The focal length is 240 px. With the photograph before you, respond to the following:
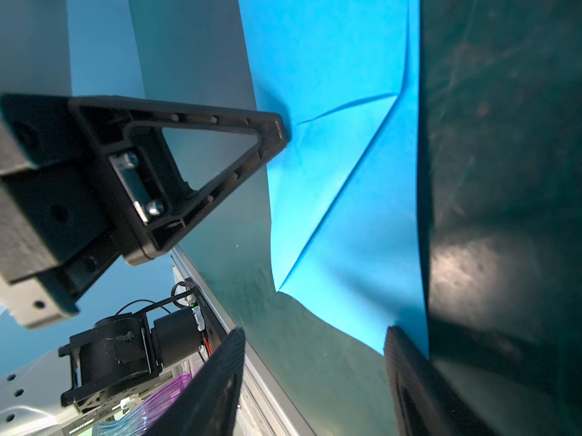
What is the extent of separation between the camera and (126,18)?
497mm

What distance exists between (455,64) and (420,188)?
0.03 meters

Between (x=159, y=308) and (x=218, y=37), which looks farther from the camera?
(x=159, y=308)

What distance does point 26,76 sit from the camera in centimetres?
8.7

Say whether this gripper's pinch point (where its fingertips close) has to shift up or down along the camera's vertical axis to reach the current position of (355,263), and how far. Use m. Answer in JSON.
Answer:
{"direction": "up", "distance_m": 0.027}

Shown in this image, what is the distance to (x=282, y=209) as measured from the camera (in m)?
0.14

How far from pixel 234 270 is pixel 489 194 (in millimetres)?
220

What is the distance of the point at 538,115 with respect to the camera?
0.05 metres

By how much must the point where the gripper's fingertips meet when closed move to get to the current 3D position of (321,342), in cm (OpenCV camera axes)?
(1.0, 2.0, 4.3)

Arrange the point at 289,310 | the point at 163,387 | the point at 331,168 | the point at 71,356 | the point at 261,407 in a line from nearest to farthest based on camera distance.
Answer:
the point at 331,168 < the point at 289,310 < the point at 261,407 < the point at 71,356 < the point at 163,387

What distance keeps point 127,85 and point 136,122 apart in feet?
1.79

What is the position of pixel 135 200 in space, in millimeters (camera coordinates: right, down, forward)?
(-62, -7, 105)

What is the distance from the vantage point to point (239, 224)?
0.21 meters

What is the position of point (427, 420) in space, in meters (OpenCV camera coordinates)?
(0.037, 0.051, 0.066)

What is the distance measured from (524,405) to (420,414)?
2.7 centimetres

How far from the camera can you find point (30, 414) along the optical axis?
0.855ft

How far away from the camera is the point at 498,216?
5.9 cm

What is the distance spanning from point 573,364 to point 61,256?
0.15m

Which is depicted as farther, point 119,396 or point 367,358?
point 119,396

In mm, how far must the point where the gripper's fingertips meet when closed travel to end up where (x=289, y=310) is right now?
69

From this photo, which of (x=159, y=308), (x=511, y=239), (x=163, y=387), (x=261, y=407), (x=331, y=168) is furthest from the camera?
(x=159, y=308)

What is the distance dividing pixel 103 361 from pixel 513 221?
0.39 meters

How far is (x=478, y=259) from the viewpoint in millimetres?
65

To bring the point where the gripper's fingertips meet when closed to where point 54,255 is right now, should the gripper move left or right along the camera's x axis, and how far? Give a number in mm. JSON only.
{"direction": "left", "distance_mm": 83}

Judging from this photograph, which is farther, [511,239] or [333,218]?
[333,218]

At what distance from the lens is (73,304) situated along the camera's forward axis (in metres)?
0.10

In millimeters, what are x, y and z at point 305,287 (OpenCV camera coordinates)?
(9, 36, 141)
